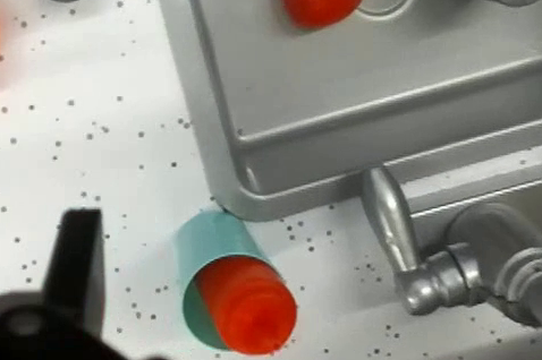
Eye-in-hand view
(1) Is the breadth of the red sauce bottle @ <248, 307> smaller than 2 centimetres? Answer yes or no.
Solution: No
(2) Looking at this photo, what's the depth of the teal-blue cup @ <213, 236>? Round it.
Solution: It's about 40 centimetres away.
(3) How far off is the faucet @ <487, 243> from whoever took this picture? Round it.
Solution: The camera is 39 centimetres from the faucet @ <487, 243>.
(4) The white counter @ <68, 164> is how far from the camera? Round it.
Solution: It's 41 centimetres away.
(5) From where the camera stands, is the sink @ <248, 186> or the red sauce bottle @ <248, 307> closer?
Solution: The closer one is the red sauce bottle.
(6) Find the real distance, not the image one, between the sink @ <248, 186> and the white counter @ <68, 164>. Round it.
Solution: It's about 9 centimetres.
